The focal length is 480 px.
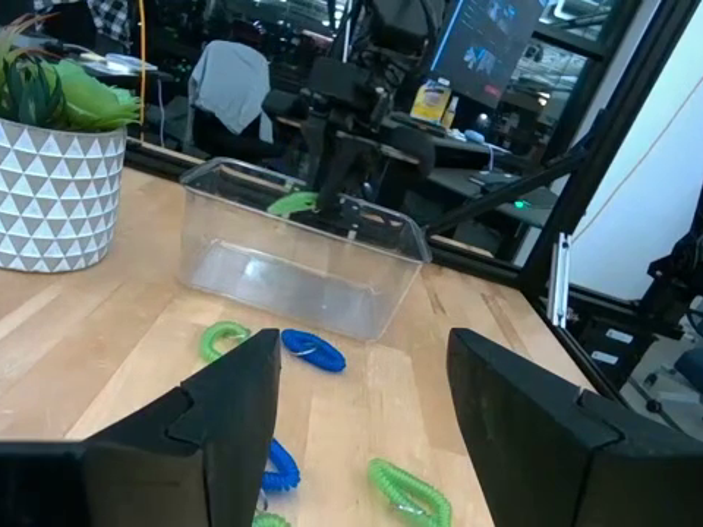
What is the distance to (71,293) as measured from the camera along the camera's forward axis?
379 mm

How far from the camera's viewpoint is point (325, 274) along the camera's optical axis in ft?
1.423

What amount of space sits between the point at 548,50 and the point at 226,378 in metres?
4.242

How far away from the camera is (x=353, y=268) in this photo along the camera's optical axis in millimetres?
429

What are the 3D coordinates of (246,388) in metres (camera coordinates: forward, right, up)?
(0.073, -0.016, -0.019)

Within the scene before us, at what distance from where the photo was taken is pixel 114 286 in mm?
410

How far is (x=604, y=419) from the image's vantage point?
0.066 meters

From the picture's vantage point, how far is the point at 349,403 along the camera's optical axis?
37.7 centimetres

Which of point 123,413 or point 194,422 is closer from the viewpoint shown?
point 194,422

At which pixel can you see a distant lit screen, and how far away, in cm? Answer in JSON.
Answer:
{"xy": [485, 37], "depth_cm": 134.3}

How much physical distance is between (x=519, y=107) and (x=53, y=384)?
403.6cm

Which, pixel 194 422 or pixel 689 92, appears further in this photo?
pixel 689 92

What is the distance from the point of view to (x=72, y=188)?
37.2cm

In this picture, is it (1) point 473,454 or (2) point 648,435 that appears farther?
(1) point 473,454

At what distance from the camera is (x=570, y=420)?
0.217 feet

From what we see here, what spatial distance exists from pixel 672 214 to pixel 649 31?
8.702ft

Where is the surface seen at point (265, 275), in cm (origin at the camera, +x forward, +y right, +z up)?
(43.7, -8.0, -1.2)

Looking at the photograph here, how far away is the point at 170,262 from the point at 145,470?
0.475 m
